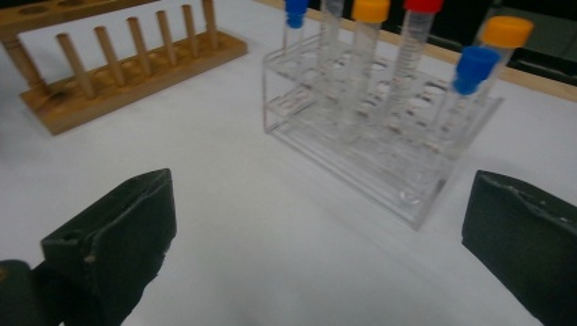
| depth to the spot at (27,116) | 11.2 inches. |
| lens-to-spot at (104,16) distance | 19.2 inches. |
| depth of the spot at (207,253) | 7.4 inches. |
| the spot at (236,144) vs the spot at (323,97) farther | The spot at (236,144). |
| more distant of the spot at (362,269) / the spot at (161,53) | The spot at (161,53). |
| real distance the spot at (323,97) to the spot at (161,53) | 9.7 inches. |
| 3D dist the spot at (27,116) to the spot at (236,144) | 8.2 inches. |
